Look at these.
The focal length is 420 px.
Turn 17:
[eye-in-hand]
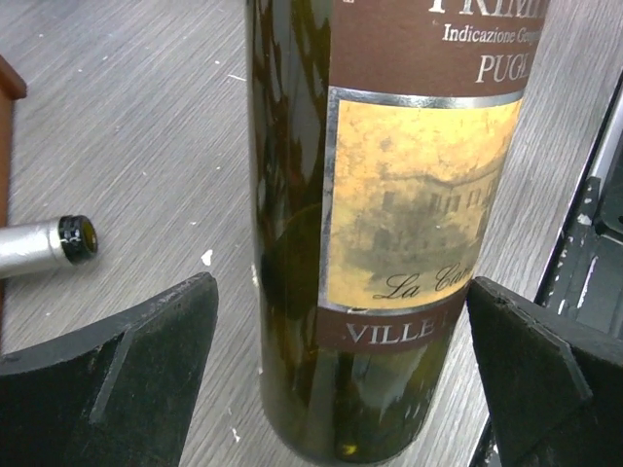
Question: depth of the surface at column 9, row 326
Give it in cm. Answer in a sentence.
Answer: The range from the camera to the surface at column 9, row 326 is 26.0cm.

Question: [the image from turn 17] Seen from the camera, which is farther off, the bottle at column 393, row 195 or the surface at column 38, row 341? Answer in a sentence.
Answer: Of the bottle at column 393, row 195 and the surface at column 38, row 341, the one sitting further away is the surface at column 38, row 341.

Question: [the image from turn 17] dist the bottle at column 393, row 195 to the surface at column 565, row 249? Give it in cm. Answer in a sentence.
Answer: The real-world distance between the bottle at column 393, row 195 and the surface at column 565, row 249 is approximately 22.2cm.

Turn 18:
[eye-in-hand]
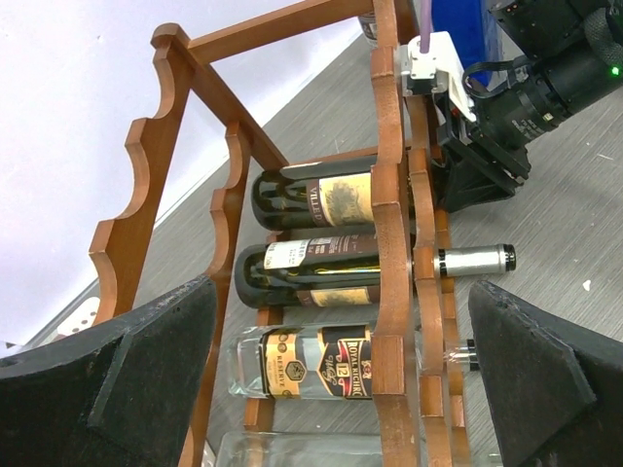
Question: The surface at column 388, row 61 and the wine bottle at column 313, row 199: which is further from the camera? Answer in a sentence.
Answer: Between the surface at column 388, row 61 and the wine bottle at column 313, row 199, the more distant from the lens is the wine bottle at column 313, row 199.

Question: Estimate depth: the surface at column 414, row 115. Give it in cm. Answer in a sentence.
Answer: The surface at column 414, row 115 appears at a camera distance of 37.4cm.

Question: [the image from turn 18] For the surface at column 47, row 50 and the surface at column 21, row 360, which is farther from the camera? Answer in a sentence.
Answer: Of the surface at column 47, row 50 and the surface at column 21, row 360, the one with the larger depth is the surface at column 47, row 50.

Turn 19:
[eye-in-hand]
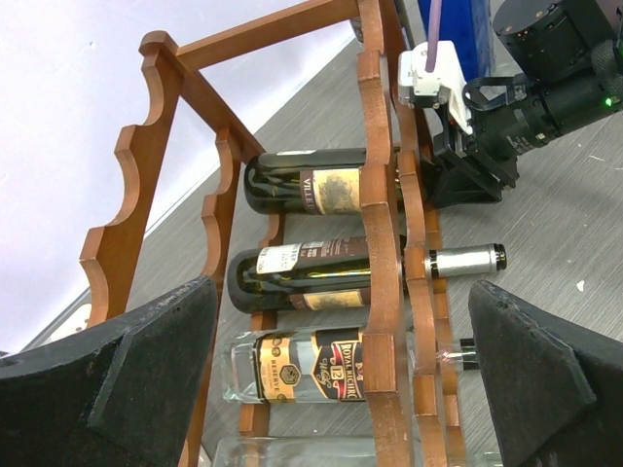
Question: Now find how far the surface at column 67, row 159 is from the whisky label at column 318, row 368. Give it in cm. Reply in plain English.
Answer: Straight-line distance, the whisky label at column 318, row 368 to the surface at column 67, row 159: 44.2cm.

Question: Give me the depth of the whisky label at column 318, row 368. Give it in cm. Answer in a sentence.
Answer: Along the camera's viewing axis, the whisky label at column 318, row 368 is 38.6cm out.

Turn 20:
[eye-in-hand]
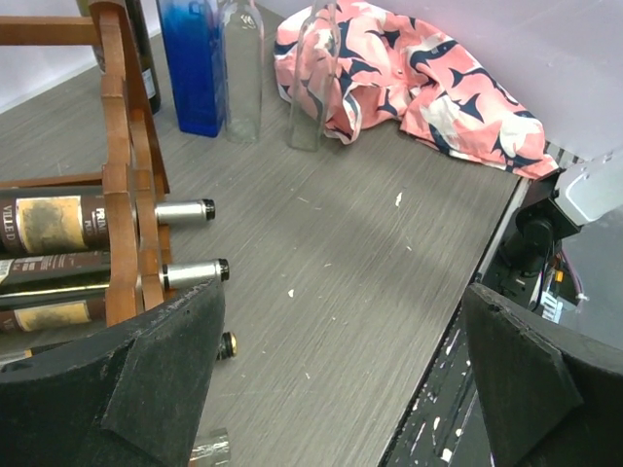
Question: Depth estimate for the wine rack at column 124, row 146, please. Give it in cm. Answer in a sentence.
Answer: Measured from the camera, the wine rack at column 124, row 146 is 32.7cm away.

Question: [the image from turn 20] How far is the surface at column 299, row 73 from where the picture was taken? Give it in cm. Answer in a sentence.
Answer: The depth of the surface at column 299, row 73 is 58.7cm.

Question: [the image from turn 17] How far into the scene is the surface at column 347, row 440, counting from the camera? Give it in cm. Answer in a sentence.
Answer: The range from the camera to the surface at column 347, row 440 is 13.1cm.

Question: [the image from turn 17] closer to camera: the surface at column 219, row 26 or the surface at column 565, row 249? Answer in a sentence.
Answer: Of the surface at column 219, row 26 and the surface at column 565, row 249, nearest the camera position is the surface at column 565, row 249.

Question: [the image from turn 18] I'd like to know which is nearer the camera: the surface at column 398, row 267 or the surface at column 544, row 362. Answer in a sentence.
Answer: Of the surface at column 398, row 267 and the surface at column 544, row 362, the shallower in depth is the surface at column 544, row 362.

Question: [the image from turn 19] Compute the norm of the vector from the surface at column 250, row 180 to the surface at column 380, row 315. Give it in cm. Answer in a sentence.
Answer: The Euclidean distance from the surface at column 250, row 180 to the surface at column 380, row 315 measures 32.8cm.

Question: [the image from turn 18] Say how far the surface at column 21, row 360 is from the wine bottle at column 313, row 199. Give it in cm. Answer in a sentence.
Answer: The wine bottle at column 313, row 199 lies at a distance from the surface at column 21, row 360 of about 39.6cm.

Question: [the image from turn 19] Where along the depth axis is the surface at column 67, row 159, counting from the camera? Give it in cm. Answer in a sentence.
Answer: The estimated depth of the surface at column 67, row 159 from the camera is 58.2cm.

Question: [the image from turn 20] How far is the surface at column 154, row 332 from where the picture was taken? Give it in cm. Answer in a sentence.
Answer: The surface at column 154, row 332 is at a depth of 9.9cm.

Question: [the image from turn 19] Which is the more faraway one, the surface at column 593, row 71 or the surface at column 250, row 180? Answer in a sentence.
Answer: Out of the surface at column 593, row 71 and the surface at column 250, row 180, the one further from the camera is the surface at column 250, row 180.

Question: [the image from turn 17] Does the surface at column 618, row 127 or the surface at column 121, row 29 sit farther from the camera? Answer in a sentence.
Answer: Seen from the camera, of the surface at column 618, row 127 and the surface at column 121, row 29 the further one is the surface at column 121, row 29.

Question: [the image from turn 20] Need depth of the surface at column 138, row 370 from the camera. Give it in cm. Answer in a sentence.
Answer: The surface at column 138, row 370 sits 9.1cm from the camera.

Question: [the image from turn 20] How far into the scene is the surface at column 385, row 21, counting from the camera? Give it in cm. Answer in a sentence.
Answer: The surface at column 385, row 21 sits 74.9cm from the camera.

